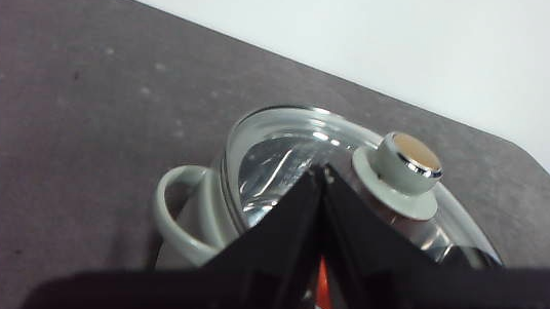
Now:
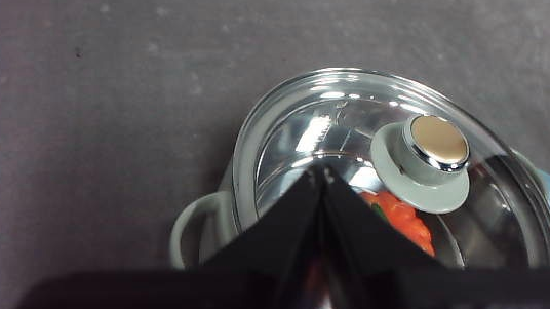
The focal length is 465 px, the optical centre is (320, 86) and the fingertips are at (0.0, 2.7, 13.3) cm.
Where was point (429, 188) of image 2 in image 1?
[403, 196]
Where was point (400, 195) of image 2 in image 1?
[382, 198]
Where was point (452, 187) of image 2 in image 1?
[422, 201]
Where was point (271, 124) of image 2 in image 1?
[255, 142]
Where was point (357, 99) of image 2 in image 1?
[336, 145]
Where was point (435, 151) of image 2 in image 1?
[413, 157]
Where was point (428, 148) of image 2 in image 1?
[407, 154]
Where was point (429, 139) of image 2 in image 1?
[408, 150]
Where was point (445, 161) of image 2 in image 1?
[422, 167]
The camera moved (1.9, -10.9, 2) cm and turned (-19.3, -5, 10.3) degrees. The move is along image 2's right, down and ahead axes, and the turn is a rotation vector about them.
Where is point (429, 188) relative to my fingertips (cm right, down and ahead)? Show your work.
Same point in image 1: (403, 196)
Lens distortion: small
Without the rotation = (403, 196) rotated by (19.3, 5, -10.3) degrees = (448, 18)
Disparity in y = 18 - 188 = -170 px
Pixels from centre = 18 - 86 = -68 px
Depth = (focal length * move down - pixels from centre * move ahead) / disparity = (465 * (-10.9) - (-68) * 2) / (-170) = (-5068.5 - (-136)) / (-170) = -4932.5 / (-170) = 29.0 cm
Right of the camera = (x - centre x) * depth / focal length = (429 - 320) * 29.0 / 465 = 6.8 cm
Down from the camera = (y - centre y) * depth / focal length = (188 - 86) * 29.0 / 465 = 6.4 cm
From the fingertips = (right, down, depth) - fingertips = (6.8, 6.4, 29.0) - (0.0, 2.7, 13.3) = (6.8, 3.7, 15.7) cm
Between the fingers? no
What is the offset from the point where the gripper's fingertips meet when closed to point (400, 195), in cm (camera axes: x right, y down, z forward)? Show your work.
Same point in image 1: (382, 198)
Lens distortion: small
Without the rotation = (382, 198) rotated by (19.3, 5, -10.3) degrees = (427, 24)
Disparity in y = 24 - 195 = -171 px
Pixels from centre = 24 - 86 = -62 px
Depth = (focal length * move down - pixels from centre * move ahead) / disparity = (465 * (-10.9) - (-62) * 2) / (-171) = (-5068.5 - (-124)) / (-171) = -4944.5 / (-171) = 28.9 cm
Right of the camera = (x - centre x) * depth / focal length = (400 - 320) * 28.9 / 465 = 5.0 cm
Down from the camera = (y - centre y) * depth / focal length = (195 - 86) * 28.9 / 465 = 6.8 cm
From the fingertips = (right, down, depth) - fingertips = (5.0, 6.8, 28.9) - (0.0, 2.7, 13.3) = (5.0, 4.1, 15.6) cm
Between the fingers? no
